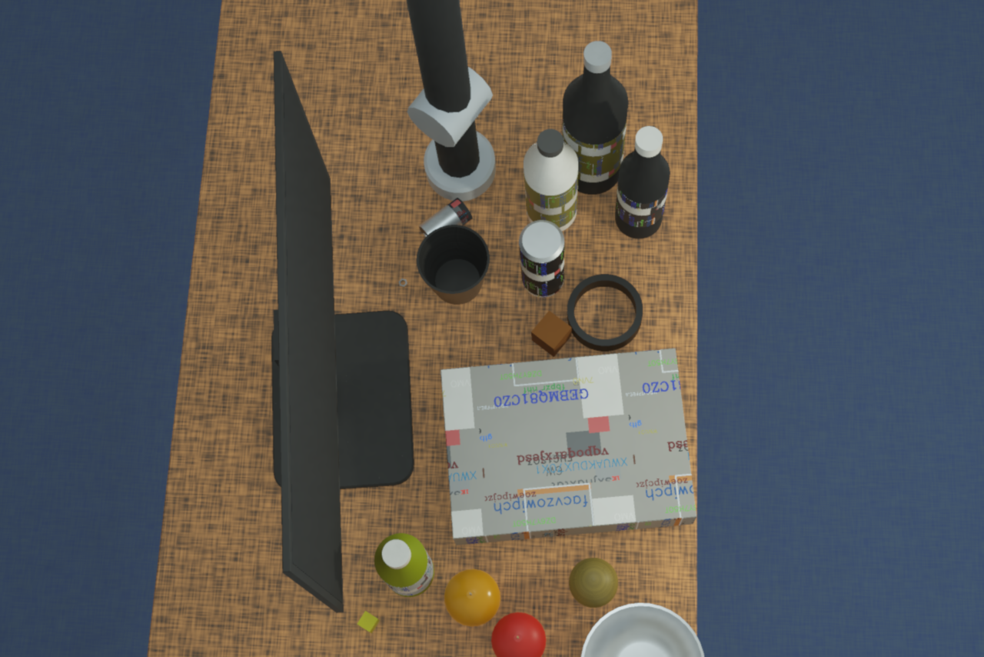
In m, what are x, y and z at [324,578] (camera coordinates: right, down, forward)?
(-0.174, 0.259, 1.476)

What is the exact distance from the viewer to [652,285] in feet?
5.831

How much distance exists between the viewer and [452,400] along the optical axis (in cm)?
169.3

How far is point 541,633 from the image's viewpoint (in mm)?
1612

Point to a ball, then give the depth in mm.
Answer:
(593, 582), 1614 mm

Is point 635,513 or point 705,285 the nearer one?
point 635,513

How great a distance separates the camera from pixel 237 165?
185.3 centimetres

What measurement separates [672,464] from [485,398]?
0.232 metres

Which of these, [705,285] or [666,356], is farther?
[705,285]

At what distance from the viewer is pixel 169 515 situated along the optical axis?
1718 millimetres

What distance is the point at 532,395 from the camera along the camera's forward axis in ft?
5.546

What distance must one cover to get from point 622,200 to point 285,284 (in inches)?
19.69

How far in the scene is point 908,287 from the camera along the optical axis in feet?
8.163

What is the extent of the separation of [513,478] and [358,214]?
0.409m

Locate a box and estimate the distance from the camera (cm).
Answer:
(566,447), 167.0 cm

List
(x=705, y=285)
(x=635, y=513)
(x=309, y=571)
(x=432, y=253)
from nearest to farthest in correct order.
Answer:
(x=309, y=571)
(x=635, y=513)
(x=432, y=253)
(x=705, y=285)

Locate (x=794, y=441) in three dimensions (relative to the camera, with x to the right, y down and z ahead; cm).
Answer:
(51.2, 19.2, 241.5)

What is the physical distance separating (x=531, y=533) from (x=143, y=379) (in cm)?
108.4

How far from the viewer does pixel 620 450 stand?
166.6 centimetres
